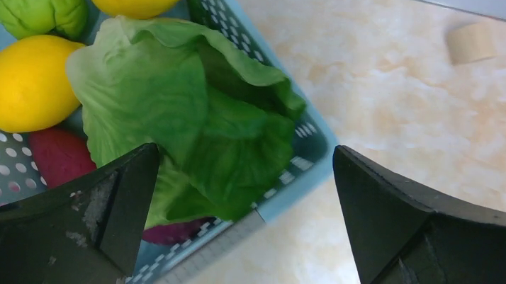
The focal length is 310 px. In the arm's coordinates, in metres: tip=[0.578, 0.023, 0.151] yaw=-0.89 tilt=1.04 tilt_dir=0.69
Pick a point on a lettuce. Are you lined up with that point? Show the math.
Lettuce: at (172, 91)
Where the gripper would land, going straight down: (243, 153)
Offset right in the image ≈ -0.033 m
Offset up in the image ≈ 0.029 m
Image right, in the arm's axes = (cos(yaw), sin(yaw)) = (cos(-0.89), sin(-0.89)) = (0.629, -0.777)
Image up, in the arm's axes = (-sin(yaw), cos(yaw)) = (0.777, 0.629)
Move = offset right · image right + offset up · image up = -0.033 · (0.629, -0.777) + 0.029 · (0.777, 0.629) = (0.002, 0.044) m
Target = tip + move = (0.578, 0.023) + (0.002, 0.044) = (0.580, 0.067) m
Length of the move = √(0.002² + 0.044²) = 0.044 m
Lined up (within 0.02 m)? 0.044 ≥ 0.02, so no
